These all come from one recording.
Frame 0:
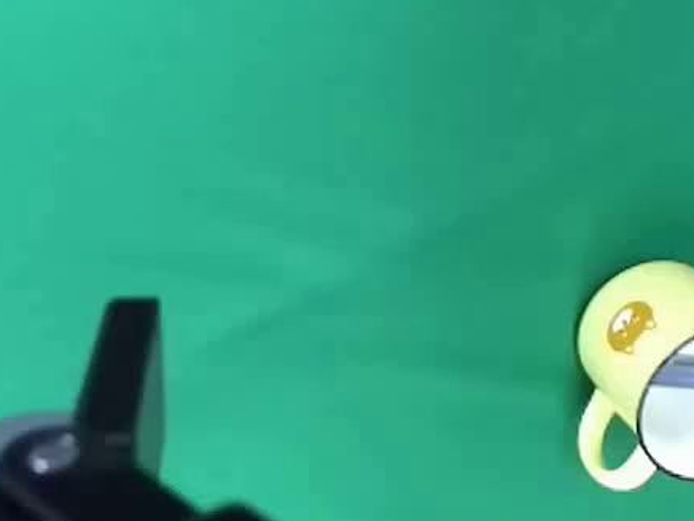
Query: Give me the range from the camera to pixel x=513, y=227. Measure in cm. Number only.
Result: 64.7
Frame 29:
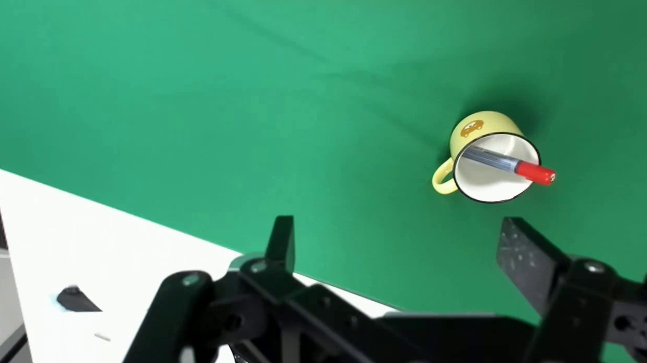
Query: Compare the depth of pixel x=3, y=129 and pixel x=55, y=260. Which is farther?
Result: pixel x=55, y=260
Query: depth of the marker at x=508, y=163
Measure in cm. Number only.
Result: 45.5
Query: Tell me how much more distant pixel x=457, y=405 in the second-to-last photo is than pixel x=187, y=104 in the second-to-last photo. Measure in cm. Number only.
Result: 12.0
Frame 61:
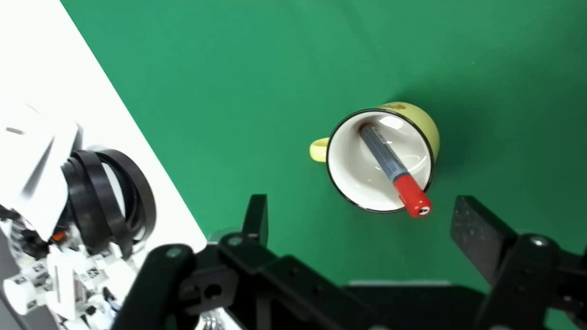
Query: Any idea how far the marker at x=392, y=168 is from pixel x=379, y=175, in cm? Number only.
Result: 3.0
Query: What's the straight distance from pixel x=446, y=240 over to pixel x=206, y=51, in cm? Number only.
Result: 39.1
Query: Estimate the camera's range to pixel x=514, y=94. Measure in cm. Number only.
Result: 32.0
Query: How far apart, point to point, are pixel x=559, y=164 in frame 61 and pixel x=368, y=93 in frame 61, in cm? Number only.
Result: 19.5
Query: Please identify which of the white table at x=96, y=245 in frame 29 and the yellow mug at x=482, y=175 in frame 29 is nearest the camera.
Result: yellow mug
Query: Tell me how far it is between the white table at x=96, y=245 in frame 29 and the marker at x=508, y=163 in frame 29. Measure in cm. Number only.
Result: 78.9
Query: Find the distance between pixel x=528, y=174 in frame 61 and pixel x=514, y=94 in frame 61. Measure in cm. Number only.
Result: 8.0
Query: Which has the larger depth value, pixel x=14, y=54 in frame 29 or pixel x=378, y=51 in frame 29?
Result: pixel x=14, y=54 in frame 29
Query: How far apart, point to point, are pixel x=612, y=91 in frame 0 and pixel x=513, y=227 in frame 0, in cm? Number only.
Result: 8.9
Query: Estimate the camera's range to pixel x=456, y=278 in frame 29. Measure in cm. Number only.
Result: 66.8
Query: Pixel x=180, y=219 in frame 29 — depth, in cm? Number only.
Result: 70.8
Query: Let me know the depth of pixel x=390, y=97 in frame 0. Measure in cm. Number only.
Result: 59.5
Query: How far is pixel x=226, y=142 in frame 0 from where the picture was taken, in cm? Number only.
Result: 58.3
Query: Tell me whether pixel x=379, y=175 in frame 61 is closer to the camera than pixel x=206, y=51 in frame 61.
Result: yes
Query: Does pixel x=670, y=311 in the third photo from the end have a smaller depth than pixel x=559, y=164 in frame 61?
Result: no
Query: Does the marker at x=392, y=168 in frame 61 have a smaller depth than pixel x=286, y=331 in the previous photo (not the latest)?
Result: no
